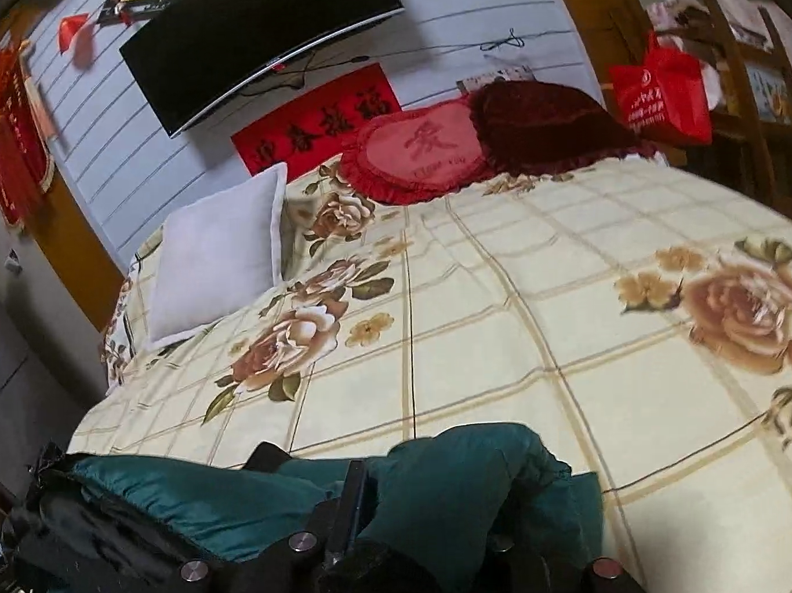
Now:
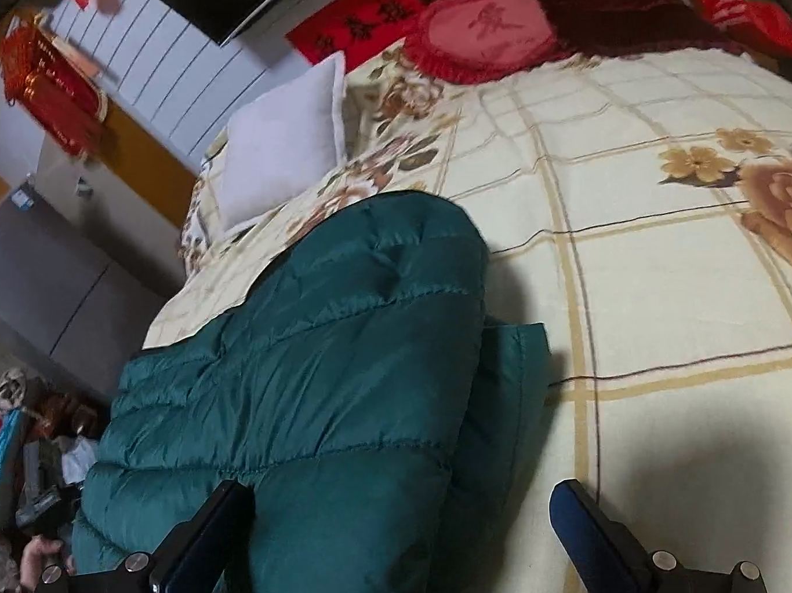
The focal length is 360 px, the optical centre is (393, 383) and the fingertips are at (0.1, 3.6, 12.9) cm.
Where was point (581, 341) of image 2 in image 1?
[596, 462]
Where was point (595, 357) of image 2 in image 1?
[608, 473]
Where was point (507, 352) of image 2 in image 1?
[570, 504]
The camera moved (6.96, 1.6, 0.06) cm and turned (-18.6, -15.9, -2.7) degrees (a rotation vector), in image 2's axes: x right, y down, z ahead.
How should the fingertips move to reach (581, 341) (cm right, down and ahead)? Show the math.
Same point in image 1: (596, 462)
Lens distortion: too large to triangulate
Estimated depth ≈ 13.6 cm
Right of the camera ≈ 7.9 cm
Down from the camera ≈ -1.8 cm
Offset = (right, down, depth) - fingertips = (7.9, -1.8, 13.6) - (0.1, 3.6, 12.9) = (7.8, -5.4, 0.7) cm
Between the fingers? no
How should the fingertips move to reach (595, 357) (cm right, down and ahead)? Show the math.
Same point in image 1: (608, 473)
Lens distortion: too large to triangulate
Estimated depth ≈ 12.9 cm
Right of the camera ≈ 8.2 cm
Down from the camera ≈ -1.1 cm
Offset = (right, down, depth) - fingertips = (8.2, -1.1, 12.9) - (0.1, 3.6, 12.9) = (8.1, -4.7, 0.0) cm
Between the fingers? no
